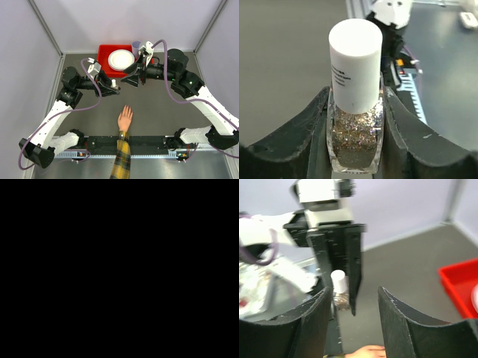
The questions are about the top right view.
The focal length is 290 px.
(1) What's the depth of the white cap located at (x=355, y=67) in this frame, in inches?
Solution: 3.2 in
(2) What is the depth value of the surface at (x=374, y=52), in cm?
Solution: 8.0 cm
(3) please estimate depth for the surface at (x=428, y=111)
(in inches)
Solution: 24.6 in
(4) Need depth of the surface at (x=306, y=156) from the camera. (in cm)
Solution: 8.0 cm
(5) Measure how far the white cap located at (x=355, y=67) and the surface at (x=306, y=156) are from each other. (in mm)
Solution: 27 mm
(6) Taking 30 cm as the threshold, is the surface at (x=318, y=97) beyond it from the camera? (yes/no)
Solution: no
